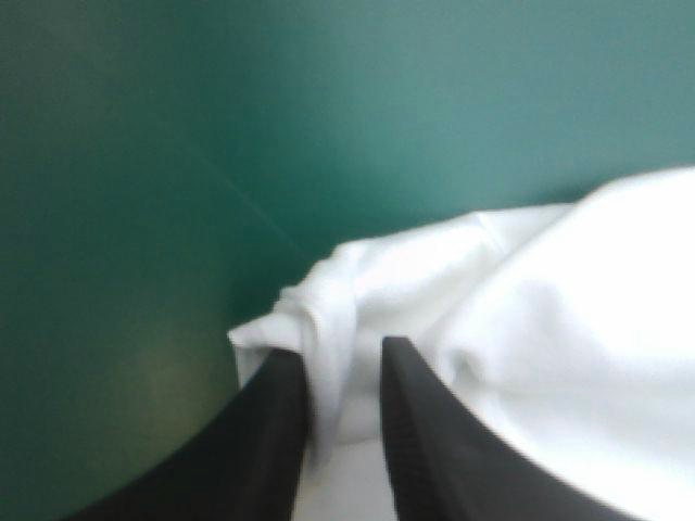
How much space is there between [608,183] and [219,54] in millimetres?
107

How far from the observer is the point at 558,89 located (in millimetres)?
140

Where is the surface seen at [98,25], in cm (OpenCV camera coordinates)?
(-6.7, -5.8, 15.0)

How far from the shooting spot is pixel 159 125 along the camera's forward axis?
14.8cm

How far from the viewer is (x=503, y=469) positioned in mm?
70

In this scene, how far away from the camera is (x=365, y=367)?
0.438 feet

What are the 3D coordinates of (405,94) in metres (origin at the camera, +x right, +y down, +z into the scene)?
(0.017, -0.037, 0.143)

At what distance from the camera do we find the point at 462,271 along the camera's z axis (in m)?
0.133

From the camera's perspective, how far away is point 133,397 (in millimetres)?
150

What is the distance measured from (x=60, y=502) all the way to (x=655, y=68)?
19.8 centimetres

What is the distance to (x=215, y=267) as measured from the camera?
14.8 cm

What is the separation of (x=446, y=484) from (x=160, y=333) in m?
0.104

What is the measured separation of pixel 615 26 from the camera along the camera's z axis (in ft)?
0.453

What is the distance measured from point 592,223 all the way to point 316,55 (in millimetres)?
81

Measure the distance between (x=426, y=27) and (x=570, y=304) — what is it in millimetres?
79

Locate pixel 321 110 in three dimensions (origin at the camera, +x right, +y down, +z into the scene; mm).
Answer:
(-6, -33, 145)

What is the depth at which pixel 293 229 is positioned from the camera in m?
0.147

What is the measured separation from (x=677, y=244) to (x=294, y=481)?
101 mm
